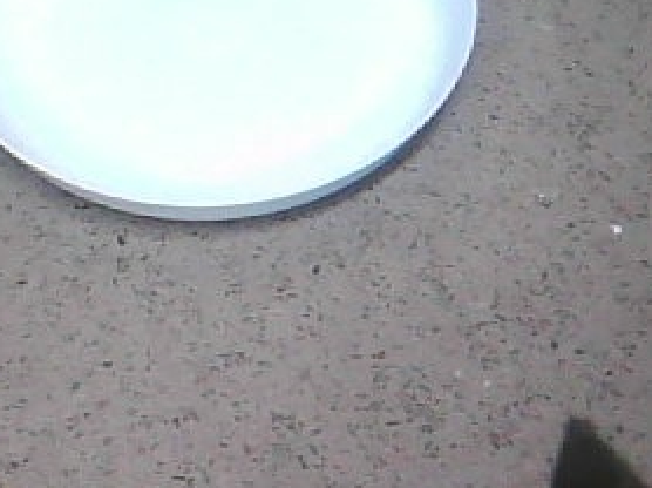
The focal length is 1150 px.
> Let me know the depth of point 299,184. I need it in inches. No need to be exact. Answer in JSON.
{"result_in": 14}
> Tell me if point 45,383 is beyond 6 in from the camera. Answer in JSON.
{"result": true}
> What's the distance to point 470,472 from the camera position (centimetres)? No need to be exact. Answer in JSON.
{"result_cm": 32}
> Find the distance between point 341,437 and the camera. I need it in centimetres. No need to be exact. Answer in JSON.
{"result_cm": 32}
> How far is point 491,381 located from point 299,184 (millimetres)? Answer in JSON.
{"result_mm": 87}
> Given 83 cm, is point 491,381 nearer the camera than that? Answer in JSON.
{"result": true}
